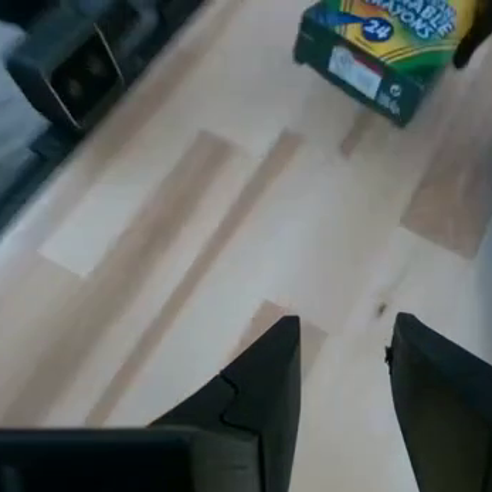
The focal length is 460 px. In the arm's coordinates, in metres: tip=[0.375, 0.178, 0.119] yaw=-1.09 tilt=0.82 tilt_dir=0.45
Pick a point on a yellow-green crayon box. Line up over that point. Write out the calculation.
Yellow-green crayon box: pixel (377, 44)
Going straight down, the gripper lands at: (316, 412)
Error right in the image ≈ 0.026 m
Error up in the image ≈ 0.159 m
Image right, in the arm's axes = (cos(yaw), sin(yaw)) = (cos(-1.09), sin(-1.09)) = (0.462, -0.887)
Image up, in the arm's axes = (-sin(yaw), cos(yaw)) = (0.887, 0.462)
Move = error right · image right + error up · image up = 0.026 · (0.462, -0.887) + 0.159 · (0.887, 0.462) = (0.153, 0.050) m
Goal = tip + move = (0.375, 0.178) + (0.153, 0.050) = (0.528, 0.228) m
Length of the move = √(0.153² + 0.050²) = 0.161 m
Lined up to begin with (within 0.02 m)? 0.161 ≥ 0.02, so no
